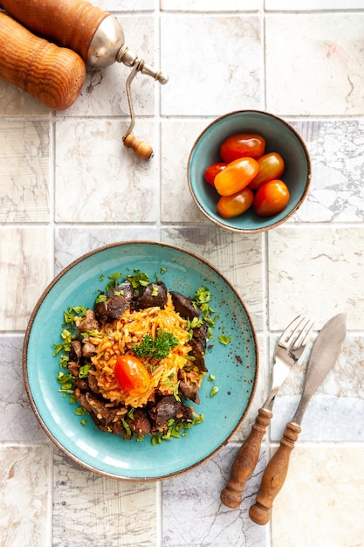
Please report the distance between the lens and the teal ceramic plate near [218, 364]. 763 millimeters
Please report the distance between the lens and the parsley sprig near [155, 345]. 714 millimeters
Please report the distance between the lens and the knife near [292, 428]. 767 millimeters
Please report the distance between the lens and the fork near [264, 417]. 763 millimeters
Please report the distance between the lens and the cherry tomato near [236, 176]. 723 millimeters
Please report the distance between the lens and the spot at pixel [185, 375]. 744 millimeters
